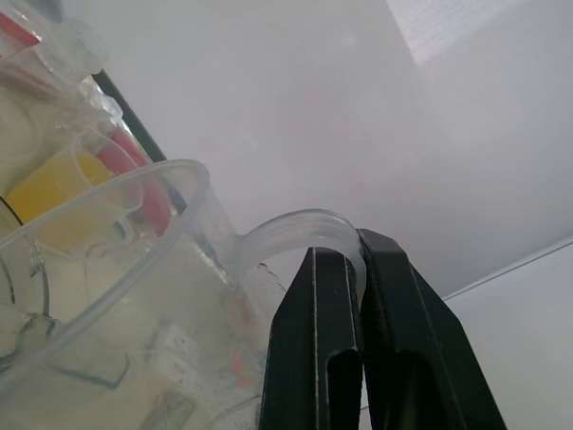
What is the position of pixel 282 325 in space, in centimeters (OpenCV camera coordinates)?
(-0.1, 1.9, 6.5)

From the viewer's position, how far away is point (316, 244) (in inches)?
3.34

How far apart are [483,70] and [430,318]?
534 millimetres

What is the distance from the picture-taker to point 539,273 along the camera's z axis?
538 millimetres

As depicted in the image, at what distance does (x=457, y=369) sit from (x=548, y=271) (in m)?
0.59

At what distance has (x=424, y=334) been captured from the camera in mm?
63

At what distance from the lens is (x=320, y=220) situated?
9.0cm

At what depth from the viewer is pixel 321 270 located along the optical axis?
0.245ft

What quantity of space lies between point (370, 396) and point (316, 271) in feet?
0.08

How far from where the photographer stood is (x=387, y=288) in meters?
0.07

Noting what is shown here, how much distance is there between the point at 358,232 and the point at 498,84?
1.719 ft

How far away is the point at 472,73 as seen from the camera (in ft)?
1.64

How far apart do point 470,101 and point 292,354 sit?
0.55 meters

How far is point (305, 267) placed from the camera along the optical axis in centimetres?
7.5

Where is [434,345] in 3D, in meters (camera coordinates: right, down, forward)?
(0.024, 0.022, 0.062)

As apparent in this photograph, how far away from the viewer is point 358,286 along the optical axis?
0.08 meters

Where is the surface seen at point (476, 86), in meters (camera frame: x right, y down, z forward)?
(0.258, -0.174, 0.506)
